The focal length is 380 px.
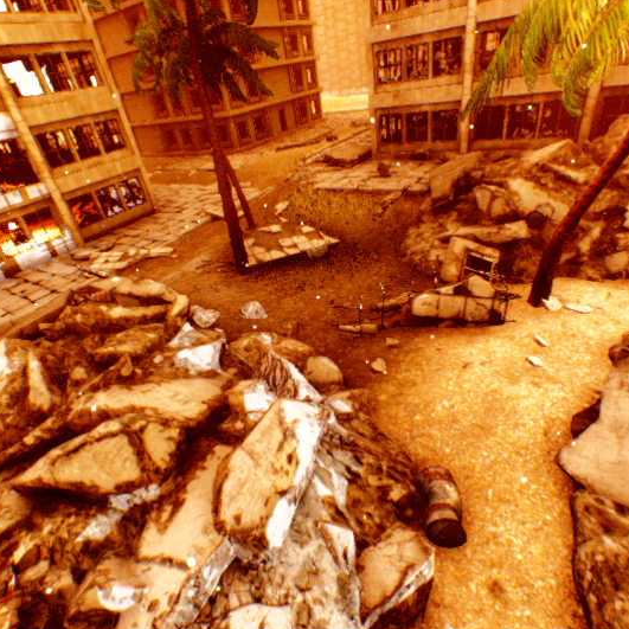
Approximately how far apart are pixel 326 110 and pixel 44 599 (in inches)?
2274

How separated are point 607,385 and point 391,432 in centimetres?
340

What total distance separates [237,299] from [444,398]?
708 centimetres

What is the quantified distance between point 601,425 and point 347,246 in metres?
10.5

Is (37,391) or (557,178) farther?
(557,178)

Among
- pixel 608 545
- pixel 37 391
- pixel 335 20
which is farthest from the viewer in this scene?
pixel 335 20

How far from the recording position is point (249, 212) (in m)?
15.4

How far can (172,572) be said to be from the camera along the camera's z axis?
4.21 meters

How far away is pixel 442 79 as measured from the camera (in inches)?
718

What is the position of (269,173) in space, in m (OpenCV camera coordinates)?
(-3.06, -9.54, 25.13)

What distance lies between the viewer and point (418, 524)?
212 inches

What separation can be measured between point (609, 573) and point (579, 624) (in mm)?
685

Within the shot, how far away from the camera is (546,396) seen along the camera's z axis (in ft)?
21.3

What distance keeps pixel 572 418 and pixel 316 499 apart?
4.39 metres

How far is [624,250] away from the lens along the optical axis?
35.9ft

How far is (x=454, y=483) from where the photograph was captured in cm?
545

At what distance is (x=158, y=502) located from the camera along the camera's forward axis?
5.17 m

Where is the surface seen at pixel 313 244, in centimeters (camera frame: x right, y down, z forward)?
(-6, -270, 1441)

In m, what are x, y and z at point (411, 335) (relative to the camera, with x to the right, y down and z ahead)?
(2.20, 0.47, 8.70)

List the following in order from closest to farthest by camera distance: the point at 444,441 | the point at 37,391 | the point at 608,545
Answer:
1. the point at 608,545
2. the point at 444,441
3. the point at 37,391

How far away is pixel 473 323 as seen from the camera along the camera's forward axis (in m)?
8.56

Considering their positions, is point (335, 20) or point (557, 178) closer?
point (557, 178)

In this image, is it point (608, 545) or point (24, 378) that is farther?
point (24, 378)
